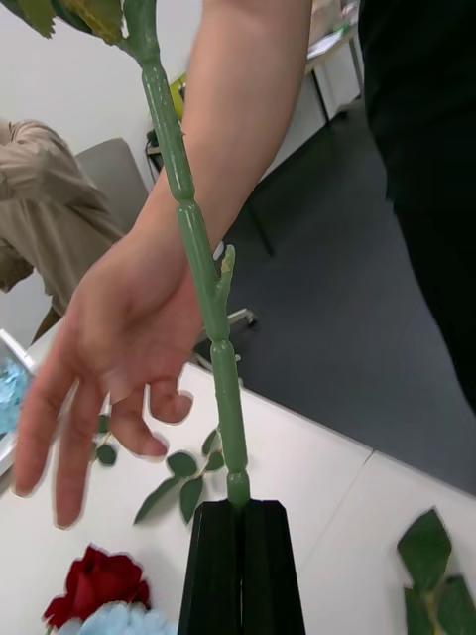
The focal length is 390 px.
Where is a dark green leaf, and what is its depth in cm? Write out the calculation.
Location: (426, 550)
Opposite edges: (413, 523), (440, 580)
Span in the image = sqrt((440 - 413)^2 + (580 - 523)^2) = 63 px
Real span: about 5.4 cm
Depth = focal length * real span / span in the image = 390 * 5.4 / 63 = 33.4 cm
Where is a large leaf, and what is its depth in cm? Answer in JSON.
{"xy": [456, 609], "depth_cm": 28.5}
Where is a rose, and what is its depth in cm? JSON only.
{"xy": [98, 578], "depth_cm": 38.2}
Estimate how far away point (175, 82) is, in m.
2.266
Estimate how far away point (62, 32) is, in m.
1.994
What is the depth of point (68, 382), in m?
0.212
